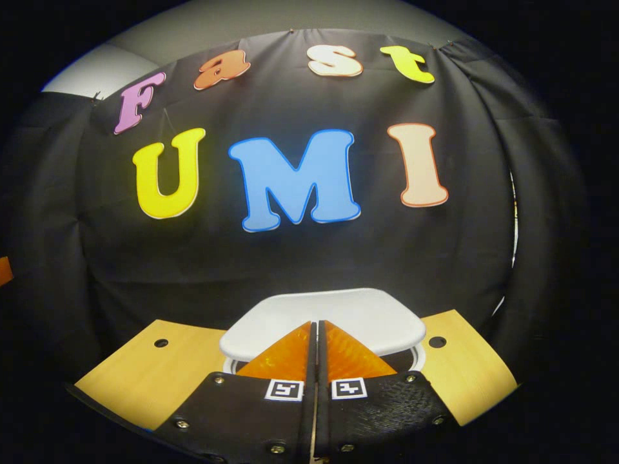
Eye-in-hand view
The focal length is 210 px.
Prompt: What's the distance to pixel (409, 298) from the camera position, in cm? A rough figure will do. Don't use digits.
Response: fifty-seven centimetres

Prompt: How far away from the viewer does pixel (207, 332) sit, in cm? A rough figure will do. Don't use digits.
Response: fifty-one centimetres

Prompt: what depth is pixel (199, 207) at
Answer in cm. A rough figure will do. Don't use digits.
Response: fifty centimetres

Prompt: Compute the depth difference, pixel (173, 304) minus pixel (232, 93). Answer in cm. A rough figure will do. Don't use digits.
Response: nine centimetres

